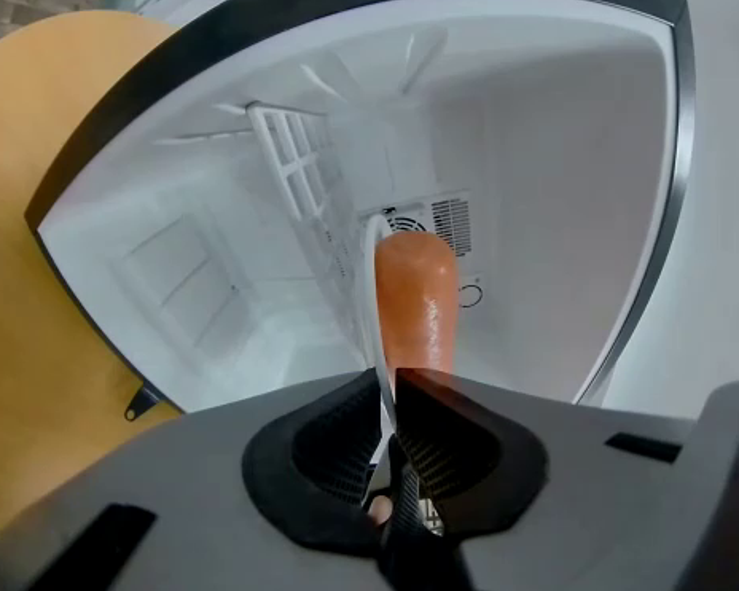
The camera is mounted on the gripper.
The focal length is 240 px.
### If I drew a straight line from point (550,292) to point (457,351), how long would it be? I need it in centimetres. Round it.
19 centimeters.

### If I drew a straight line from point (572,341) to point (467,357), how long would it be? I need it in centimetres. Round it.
18 centimeters.

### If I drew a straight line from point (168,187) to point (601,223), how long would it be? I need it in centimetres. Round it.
41 centimeters.

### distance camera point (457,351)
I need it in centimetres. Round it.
36 centimeters.

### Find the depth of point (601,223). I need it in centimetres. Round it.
11 centimeters.

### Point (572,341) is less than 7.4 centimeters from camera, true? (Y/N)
N.

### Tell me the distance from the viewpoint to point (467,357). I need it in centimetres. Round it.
35 centimeters.

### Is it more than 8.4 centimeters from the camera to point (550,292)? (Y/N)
Y.

